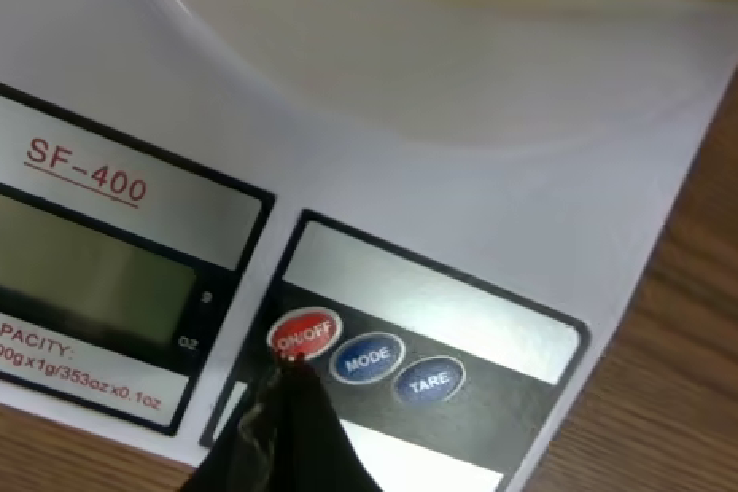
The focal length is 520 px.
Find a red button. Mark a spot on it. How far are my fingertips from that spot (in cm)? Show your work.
Where the fingertips would meet: at (290, 389), depth ≈ 9.5 cm
Red button: at (306, 336), depth ≈ 10.5 cm
Forward = object depth - fingertip depth = 10.5 - 9.5 = 1.0 cm
Right of the fingertips ≈ 0.3 cm
Down from the fingertips ≈ -0.7 cm
Straight-line distance = sqrt(forward^2 + right^2 + down^2) = sqrt(1.0^2 + 0.3^2 + (-0.7)^2) = 1.3 cm
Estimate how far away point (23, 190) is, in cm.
9.6
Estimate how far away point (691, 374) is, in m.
0.138
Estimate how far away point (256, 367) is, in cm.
10.6
